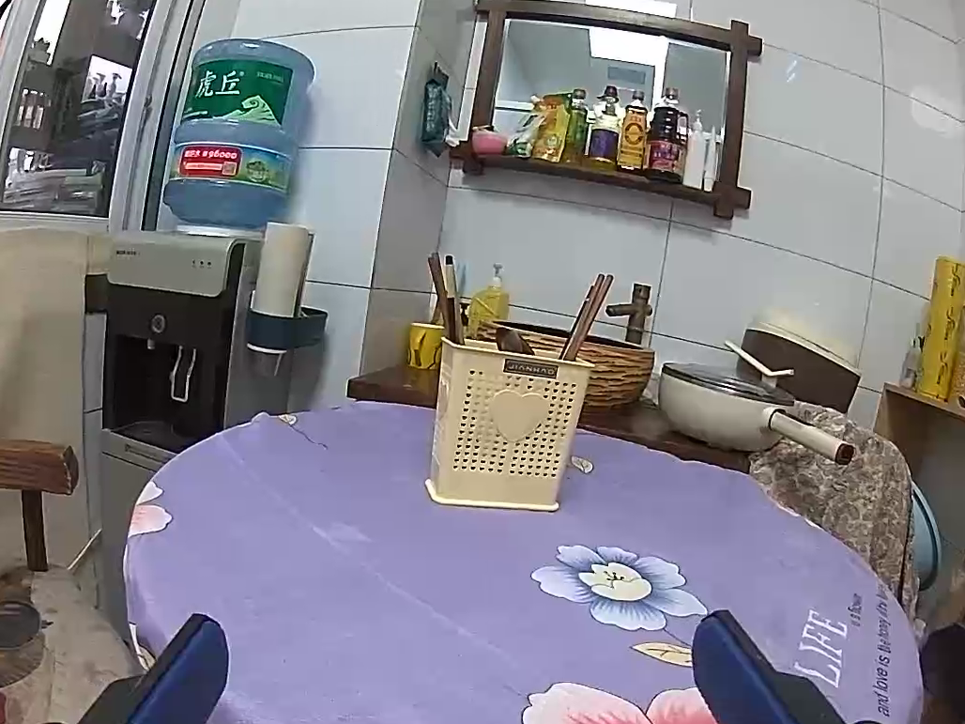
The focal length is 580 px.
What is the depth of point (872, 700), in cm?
29.6
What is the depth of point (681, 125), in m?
1.183
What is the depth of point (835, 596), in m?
0.441
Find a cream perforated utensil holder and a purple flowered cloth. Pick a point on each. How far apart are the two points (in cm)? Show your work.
Cream perforated utensil holder: pixel (507, 412), depth ≈ 54.9 cm
Purple flowered cloth: pixel (460, 713), depth ≈ 27.9 cm
Gap across the image ≈ 17.8 cm
Depth gap = 54.9 - 27.9 = 27.0 cm
Straight-line distance = √(gap across the image² + depth gap²) = √(17.8² + 27.0²) = 32.3 cm
